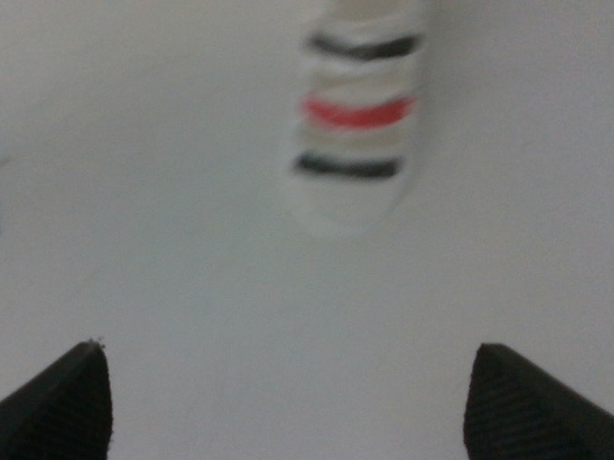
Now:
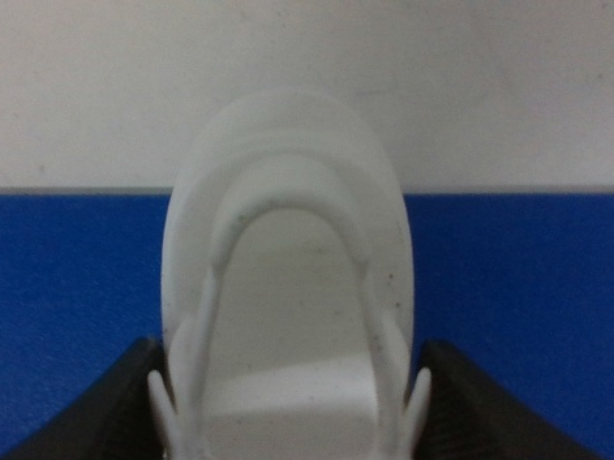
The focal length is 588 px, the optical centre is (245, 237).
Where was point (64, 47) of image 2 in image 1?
out of view
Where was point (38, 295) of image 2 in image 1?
out of view
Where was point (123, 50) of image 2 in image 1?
out of view
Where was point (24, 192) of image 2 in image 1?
out of view
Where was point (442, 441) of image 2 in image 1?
on the gripper
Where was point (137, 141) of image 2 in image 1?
out of view
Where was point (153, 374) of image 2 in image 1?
on the gripper
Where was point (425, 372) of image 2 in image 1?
on the gripper
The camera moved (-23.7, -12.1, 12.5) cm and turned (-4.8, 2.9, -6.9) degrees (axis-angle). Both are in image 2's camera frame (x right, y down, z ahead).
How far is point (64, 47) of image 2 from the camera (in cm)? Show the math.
Match in image 1: out of view, so can't triangulate
Estimated depth ≈ 15.5 cm
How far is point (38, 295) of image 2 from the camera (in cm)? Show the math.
Match in image 1: out of view, so can't triangulate
Estimated depth ≈ 16.6 cm
